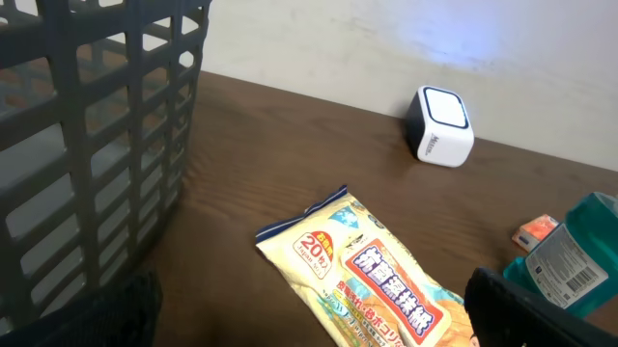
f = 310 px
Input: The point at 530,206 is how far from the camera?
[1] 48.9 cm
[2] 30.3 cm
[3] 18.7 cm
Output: [1]
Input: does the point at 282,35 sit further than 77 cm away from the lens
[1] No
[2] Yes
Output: [1]
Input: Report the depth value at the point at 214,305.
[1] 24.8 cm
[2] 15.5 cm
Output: [1]
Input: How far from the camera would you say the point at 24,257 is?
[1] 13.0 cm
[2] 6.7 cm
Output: [1]
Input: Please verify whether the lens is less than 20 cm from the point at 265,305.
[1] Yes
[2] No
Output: [2]
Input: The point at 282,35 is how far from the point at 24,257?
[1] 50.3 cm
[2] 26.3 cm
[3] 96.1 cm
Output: [1]
